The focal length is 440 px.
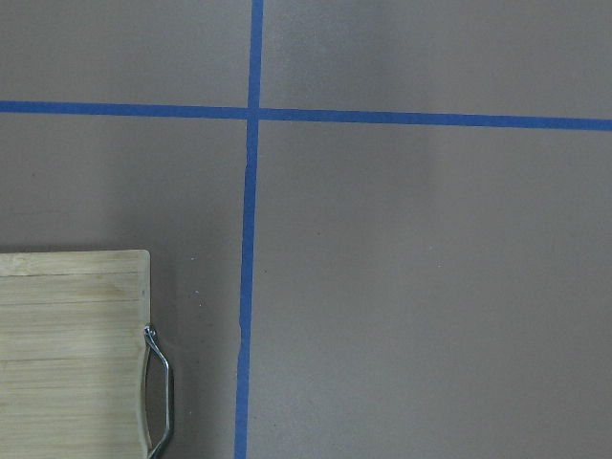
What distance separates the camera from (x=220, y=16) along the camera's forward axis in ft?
1.319

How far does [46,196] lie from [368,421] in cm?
34.4

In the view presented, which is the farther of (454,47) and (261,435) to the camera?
(454,47)

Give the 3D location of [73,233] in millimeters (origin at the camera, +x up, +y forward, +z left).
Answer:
(-5, 385, 203)

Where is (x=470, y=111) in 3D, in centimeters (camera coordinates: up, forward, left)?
(10.7, 40.6, -15.2)

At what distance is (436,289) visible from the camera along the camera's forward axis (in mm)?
396

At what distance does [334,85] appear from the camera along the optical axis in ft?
1.321

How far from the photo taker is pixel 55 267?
36.6 centimetres

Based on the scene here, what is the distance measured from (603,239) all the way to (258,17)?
0.377 m

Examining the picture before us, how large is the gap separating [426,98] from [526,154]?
10.6cm

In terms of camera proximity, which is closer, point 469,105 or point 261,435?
point 261,435

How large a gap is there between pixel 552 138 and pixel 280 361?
32.1 centimetres

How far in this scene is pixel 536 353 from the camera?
39.6 centimetres

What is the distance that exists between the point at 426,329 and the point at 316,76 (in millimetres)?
249

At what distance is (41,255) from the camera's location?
365 millimetres

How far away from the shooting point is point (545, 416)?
0.393m

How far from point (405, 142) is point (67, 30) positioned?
322 mm

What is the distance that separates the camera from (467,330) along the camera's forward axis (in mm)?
395

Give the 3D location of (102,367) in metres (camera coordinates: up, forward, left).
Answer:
(-0.116, 0.366, 0.169)

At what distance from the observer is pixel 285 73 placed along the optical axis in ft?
1.317
